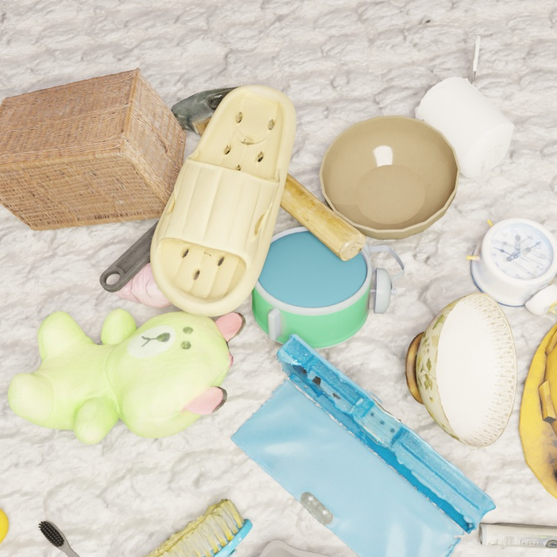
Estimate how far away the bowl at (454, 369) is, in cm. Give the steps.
Endpoints: (473, 293), (473, 446)
Real size ≈ 14.5 cm
Size in the image = 446 - 293 = 153 px
Focal length ≈ 710 px
Depth = focal length · real size / size in the image = 710 · 14.5 / 153 = 67.3 cm
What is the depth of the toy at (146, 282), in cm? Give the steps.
Endpoints: (139, 271), (170, 306)
Real size ≈ 4.9 cm
Size in the image = √((170 - 139)² + (306 - 271)²) = 47 px
Depth = focal length · real size / size in the image = 710 · 4.9 / 47 = 74.0 cm
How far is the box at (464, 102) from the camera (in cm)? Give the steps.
Endpoints: (437, 83), (501, 162)
Real size ≈ 12.0 cm
Size in the image = √((501 - 437)² + (162 - 83)²) = 102 px
Depth = focal length · real size / size in the image = 710 · 12.0 / 102 = 83.5 cm
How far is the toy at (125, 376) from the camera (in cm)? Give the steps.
Endpoints: (8, 388), (227, 394)
Real size ≈ 20.9 cm
Size in the image = √((227 - 8)² + (394 - 388)²) = 219 px
Depth = focal length · real size / size in the image = 710 · 20.9 / 219 = 67.8 cm
